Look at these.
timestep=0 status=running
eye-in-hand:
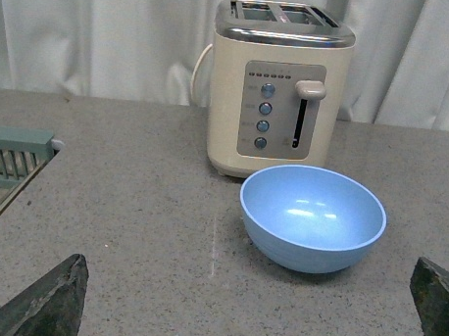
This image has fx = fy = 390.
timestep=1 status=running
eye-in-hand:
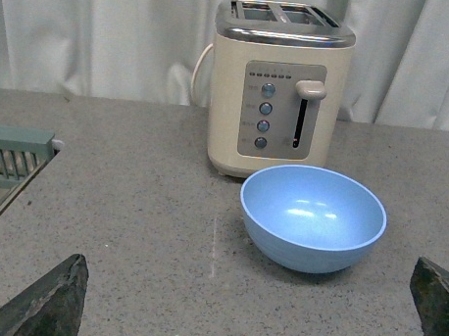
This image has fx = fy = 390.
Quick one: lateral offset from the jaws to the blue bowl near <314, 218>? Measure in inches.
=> right 4.1
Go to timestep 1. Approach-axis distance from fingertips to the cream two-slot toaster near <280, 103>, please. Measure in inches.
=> 13.3
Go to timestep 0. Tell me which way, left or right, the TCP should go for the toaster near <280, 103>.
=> right
